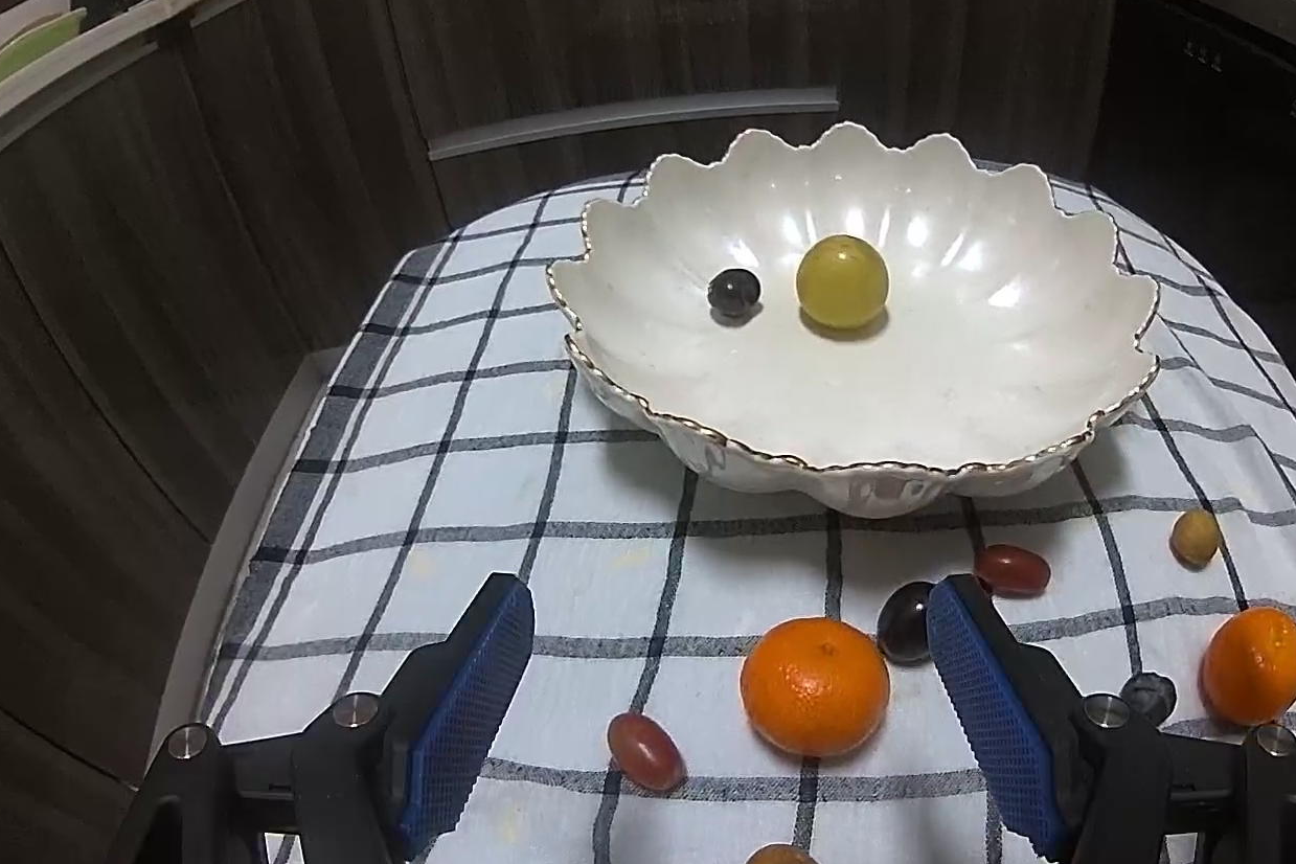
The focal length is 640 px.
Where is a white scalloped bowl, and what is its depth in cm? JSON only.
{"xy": [1010, 425], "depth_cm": 27.0}
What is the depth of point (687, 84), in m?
0.768
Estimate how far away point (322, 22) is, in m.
0.619
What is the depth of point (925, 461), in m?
0.262
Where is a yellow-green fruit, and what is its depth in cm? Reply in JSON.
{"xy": [841, 281], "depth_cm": 30.5}
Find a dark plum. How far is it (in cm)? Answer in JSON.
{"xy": [902, 621], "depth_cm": 20.0}
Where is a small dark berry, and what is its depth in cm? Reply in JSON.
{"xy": [735, 292], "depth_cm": 32.5}
